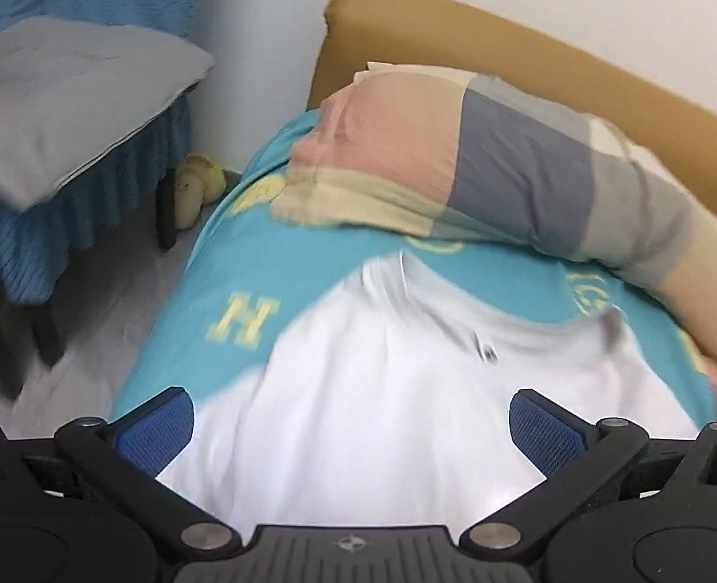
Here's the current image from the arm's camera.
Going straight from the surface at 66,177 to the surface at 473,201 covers 410 mm.
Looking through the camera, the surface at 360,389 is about 282 mm away.
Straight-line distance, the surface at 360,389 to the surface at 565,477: 211 mm.
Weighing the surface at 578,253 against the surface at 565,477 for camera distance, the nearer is the surface at 565,477.
